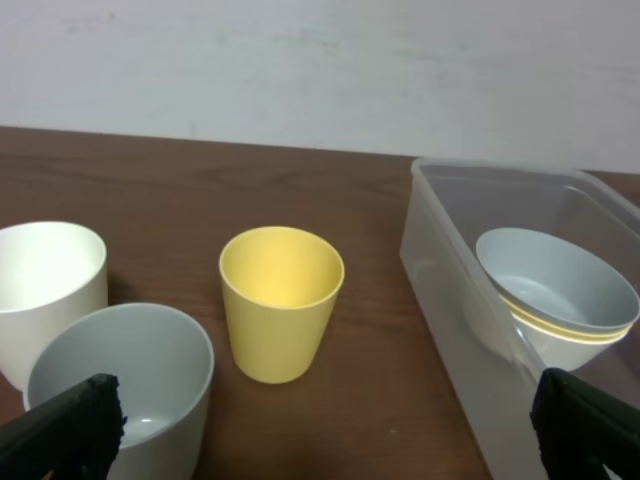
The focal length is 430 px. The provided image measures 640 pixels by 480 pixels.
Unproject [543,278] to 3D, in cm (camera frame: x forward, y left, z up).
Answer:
(37.3, -19.3, -3.3)

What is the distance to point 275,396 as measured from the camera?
0.284 meters

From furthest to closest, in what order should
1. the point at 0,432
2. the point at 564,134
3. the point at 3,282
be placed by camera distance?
the point at 564,134 → the point at 3,282 → the point at 0,432

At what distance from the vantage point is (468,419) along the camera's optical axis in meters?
0.283

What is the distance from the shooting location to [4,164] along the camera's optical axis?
0.473 meters

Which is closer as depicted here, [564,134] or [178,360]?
[178,360]

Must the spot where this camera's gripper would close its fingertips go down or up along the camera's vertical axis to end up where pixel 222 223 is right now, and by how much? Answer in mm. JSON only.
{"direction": "up", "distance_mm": 51}

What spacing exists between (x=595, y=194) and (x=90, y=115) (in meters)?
0.580

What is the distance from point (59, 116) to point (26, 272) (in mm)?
370

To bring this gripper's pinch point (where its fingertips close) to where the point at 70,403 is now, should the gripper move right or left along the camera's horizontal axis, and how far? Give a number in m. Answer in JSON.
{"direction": "left", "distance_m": 0.046}

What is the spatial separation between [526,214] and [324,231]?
0.197 m

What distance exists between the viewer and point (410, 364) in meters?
0.321

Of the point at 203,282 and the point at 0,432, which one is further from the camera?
the point at 203,282

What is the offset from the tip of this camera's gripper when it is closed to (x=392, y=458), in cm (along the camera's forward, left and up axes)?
(16.5, -4.5, -9.8)

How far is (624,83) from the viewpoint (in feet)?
1.959

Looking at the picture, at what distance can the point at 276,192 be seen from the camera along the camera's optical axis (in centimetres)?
50.1

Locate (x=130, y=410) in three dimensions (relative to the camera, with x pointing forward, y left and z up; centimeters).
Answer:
(25.0, 11.1, -9.9)

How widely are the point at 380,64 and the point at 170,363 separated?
0.460 meters

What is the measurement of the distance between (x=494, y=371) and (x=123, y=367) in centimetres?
20.4

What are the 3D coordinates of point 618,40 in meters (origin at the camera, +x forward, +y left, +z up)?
(0.563, -0.391, 0.262)

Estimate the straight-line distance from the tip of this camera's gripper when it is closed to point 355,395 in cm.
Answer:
21.2

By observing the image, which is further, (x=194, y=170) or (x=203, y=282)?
(x=194, y=170)

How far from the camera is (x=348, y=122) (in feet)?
1.945

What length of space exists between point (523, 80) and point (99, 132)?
1.873ft

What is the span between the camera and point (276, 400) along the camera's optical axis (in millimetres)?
281

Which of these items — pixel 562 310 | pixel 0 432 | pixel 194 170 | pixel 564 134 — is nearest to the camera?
pixel 0 432

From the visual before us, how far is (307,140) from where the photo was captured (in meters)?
0.603
